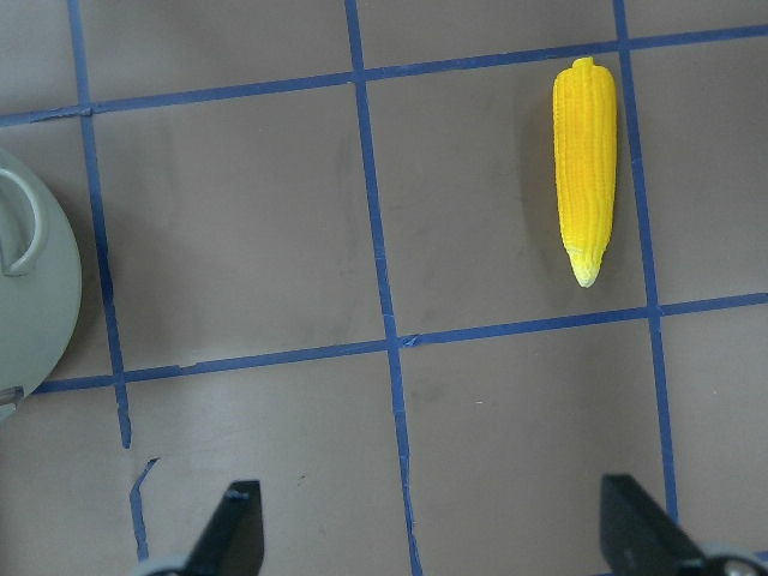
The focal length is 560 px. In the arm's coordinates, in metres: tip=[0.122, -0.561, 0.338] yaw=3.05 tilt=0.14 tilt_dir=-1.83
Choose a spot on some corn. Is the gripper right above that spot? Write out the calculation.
Corn: at (585, 90)
Going straight down, the gripper lands at: (395, 367)
Offset right in the picture ~ 0.156 m
Offset up in the picture ~ 0.223 m
Picture right, in the arm's axes = (cos(yaw), sin(yaw)) = (cos(3.05), sin(3.05)) = (-0.996, 0.091)
Picture up, in the arm's axes = (-sin(yaw), cos(yaw)) = (-0.091, -0.996)
Move = offset right * picture right + offset up * picture up = 0.156 * (-0.996, 0.091) + 0.223 * (-0.091, -0.996) = (-0.176, -0.208) m
New position = tip + move = (0.122, -0.561) + (-0.176, -0.208) = (-0.054, -0.769) m
Length of the move = sqrt((-0.176)**2 + (-0.208)**2) = 0.272 m
Lined up (within 0.02 m)? 0.272 >= 0.02, so no
